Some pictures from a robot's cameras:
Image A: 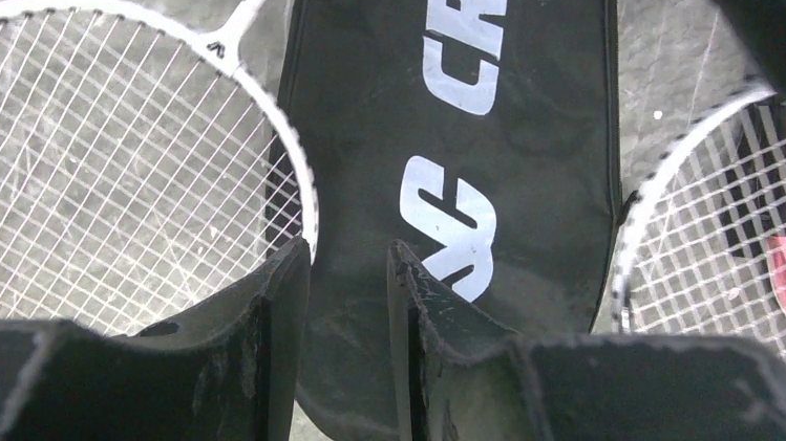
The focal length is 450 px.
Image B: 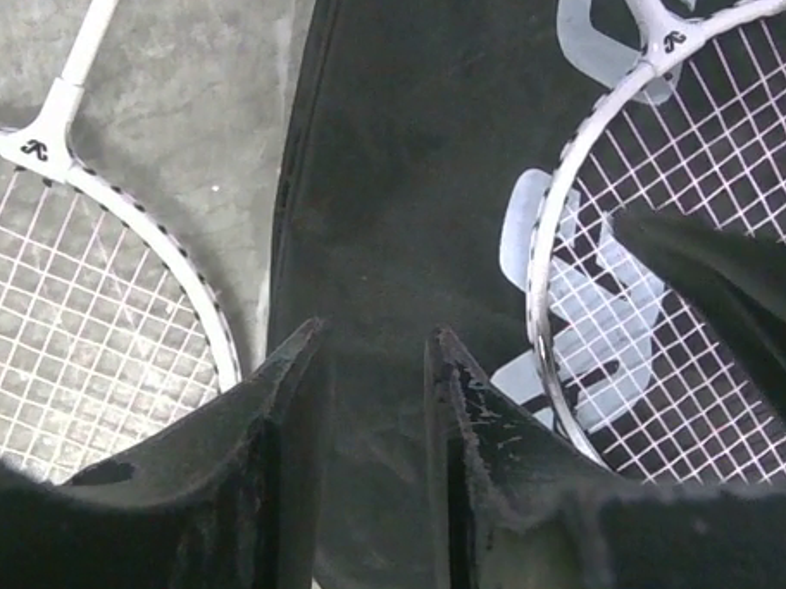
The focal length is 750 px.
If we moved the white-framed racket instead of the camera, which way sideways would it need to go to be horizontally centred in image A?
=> Right.
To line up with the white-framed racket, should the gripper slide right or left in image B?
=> Right.
